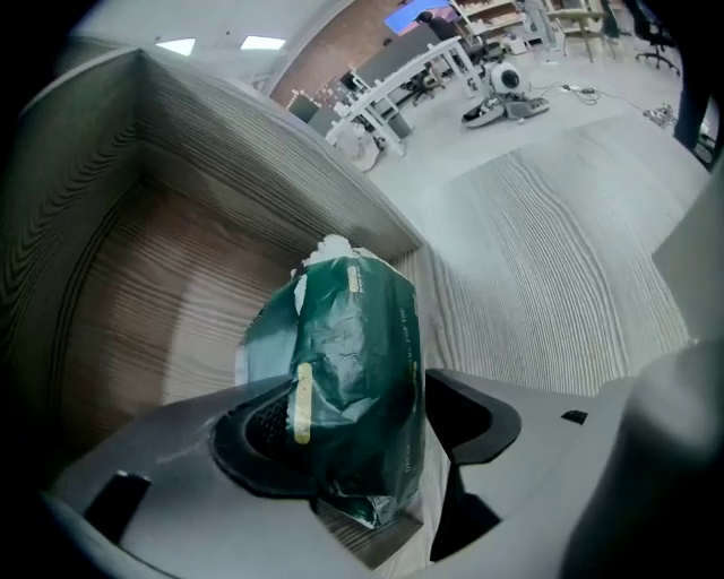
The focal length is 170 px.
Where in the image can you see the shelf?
[126,304]

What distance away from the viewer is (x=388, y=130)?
5.853 ft

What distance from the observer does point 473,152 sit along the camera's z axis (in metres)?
1.039

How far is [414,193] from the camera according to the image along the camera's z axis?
1384 mm

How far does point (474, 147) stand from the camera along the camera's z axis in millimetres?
1040
